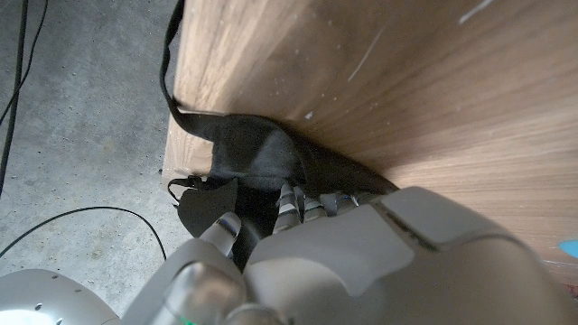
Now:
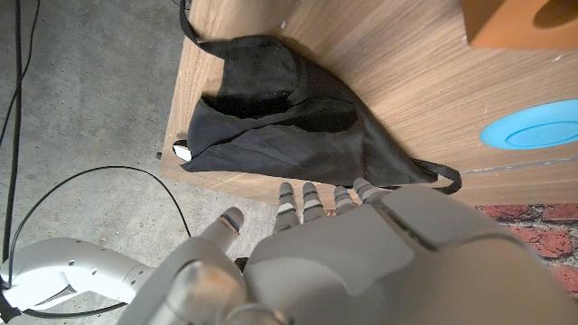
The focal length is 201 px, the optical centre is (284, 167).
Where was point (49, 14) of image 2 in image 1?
[66, 17]
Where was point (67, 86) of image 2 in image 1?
[76, 90]
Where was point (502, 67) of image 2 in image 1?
out of view
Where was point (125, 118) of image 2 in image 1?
[132, 126]
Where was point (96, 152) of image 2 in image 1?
[99, 160]
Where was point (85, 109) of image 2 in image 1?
[92, 115]
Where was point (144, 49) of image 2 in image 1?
[158, 56]
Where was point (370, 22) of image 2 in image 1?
[452, 134]
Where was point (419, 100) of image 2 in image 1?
[488, 206]
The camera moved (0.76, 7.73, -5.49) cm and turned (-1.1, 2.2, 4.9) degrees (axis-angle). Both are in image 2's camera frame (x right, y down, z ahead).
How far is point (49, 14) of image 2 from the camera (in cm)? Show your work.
In image 1: (66, 17)
Lens distortion: small, but non-square pixels can throw off triangulation
Depth by eye ≈ 77.9 cm
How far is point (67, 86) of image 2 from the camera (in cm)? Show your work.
In image 1: (76, 90)
Lens distortion: small, but non-square pixels can throw off triangulation
Depth by eye ≈ 77.2 cm
